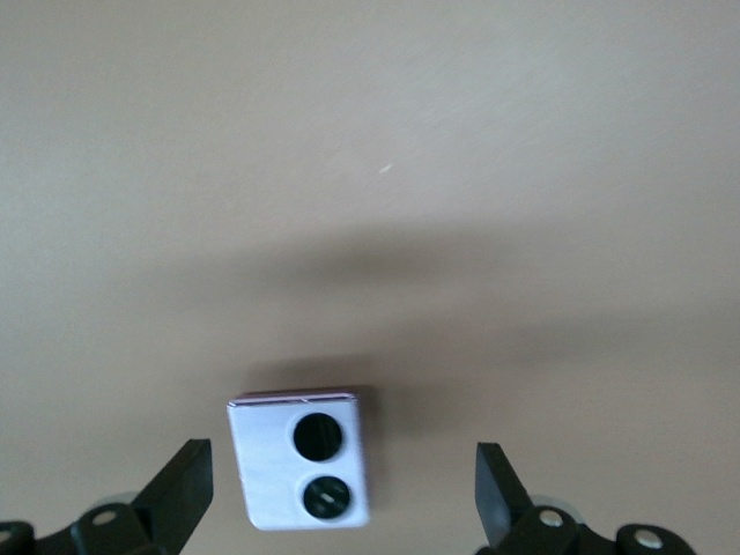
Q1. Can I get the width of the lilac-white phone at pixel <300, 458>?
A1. 75 mm

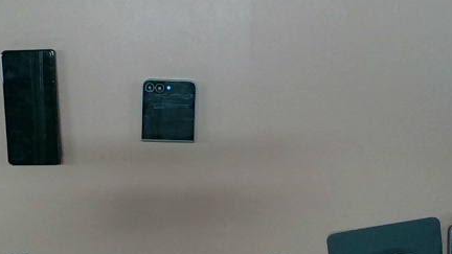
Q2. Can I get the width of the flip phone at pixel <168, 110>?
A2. 71 mm

